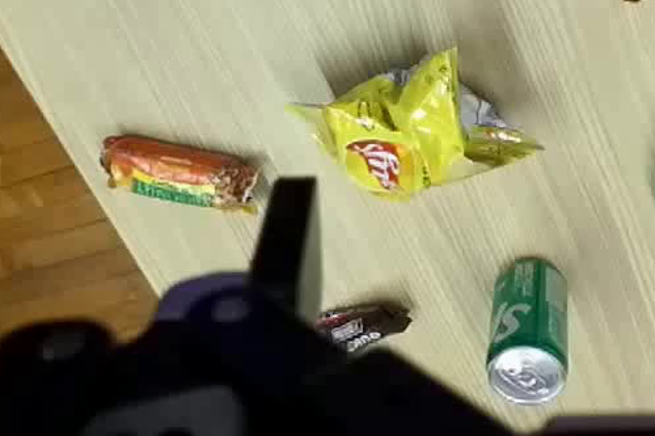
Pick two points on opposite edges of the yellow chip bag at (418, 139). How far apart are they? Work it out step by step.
Real size ≈ 8.3 cm
Edge pixels: (394, 71), (435, 184)
Size in pixels = sqrt((435 - 394)^2 + (184 - 71)^2) = 120 px
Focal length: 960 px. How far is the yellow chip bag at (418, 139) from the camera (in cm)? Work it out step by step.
Depth = focal length * real size / size in pixels = 960 * 8.3 / 120 = 66.4 cm
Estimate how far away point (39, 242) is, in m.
1.774
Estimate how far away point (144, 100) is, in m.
0.741
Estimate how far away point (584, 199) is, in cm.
71.3
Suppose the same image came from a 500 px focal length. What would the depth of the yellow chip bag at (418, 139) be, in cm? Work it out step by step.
Depth = focal length * real size / size in pixels = 500 * 8.3 / 120 = 34.6 cm
